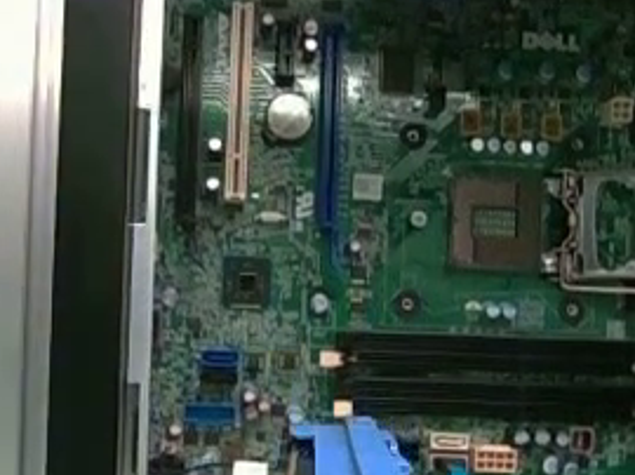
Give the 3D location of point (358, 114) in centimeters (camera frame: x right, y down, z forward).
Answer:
(1.8, -5.5, 42.6)

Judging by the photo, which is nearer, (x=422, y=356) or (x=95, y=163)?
(x=95, y=163)

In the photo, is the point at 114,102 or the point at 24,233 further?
the point at 24,233

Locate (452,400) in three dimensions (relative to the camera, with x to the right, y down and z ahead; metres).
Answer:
(0.060, 0.073, 0.410)

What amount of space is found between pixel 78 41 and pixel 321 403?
209 mm

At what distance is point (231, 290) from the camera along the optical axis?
0.41m

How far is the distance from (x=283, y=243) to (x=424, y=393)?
92 millimetres

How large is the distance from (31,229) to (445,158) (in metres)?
0.19

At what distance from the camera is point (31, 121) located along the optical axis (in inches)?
16.77

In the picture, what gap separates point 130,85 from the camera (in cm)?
25.7

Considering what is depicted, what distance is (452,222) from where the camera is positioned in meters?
0.42

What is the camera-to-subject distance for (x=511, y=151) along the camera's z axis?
0.43 metres

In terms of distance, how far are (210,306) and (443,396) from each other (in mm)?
111

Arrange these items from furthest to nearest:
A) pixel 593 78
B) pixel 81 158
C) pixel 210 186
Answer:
pixel 593 78 → pixel 210 186 → pixel 81 158

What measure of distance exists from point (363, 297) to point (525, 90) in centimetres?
12.0

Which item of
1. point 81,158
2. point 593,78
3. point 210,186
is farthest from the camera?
point 593,78

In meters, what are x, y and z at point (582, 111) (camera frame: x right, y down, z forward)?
(0.121, -0.057, 0.432)

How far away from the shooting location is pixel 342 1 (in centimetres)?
42.9

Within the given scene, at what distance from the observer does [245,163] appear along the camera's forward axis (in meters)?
0.41

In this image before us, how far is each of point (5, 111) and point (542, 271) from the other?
0.834 feet

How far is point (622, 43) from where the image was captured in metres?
0.44

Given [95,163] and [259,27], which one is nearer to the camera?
[95,163]

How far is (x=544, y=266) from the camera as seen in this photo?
0.42m
